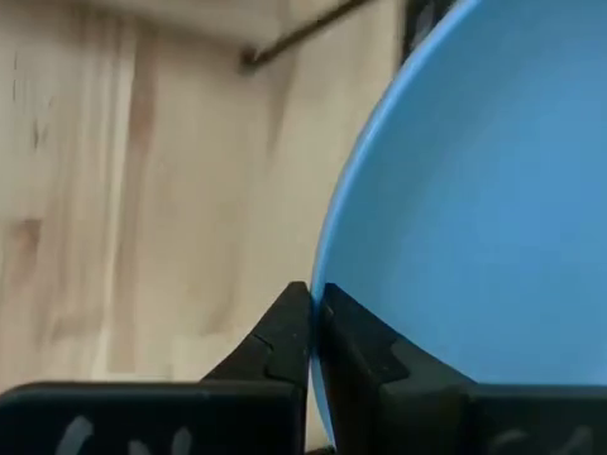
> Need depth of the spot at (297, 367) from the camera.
Around 63 millimetres.
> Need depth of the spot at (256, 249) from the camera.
Around 323 millimetres.
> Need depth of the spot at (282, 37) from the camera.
Around 319 millimetres.
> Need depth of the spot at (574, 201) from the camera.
Around 137 millimetres.
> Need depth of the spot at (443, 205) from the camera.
Around 126 millimetres.
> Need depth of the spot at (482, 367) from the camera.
Around 147 millimetres.
